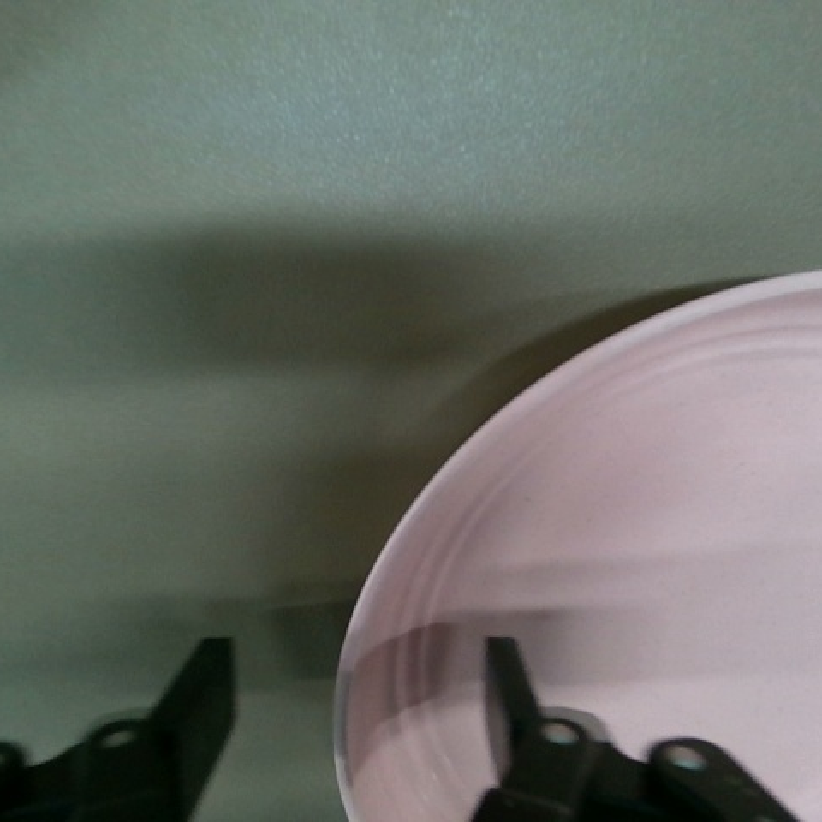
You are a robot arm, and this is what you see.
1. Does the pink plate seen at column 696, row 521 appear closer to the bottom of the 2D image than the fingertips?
no
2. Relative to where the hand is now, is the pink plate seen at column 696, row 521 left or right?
right
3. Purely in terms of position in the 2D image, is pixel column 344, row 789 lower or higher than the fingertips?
lower
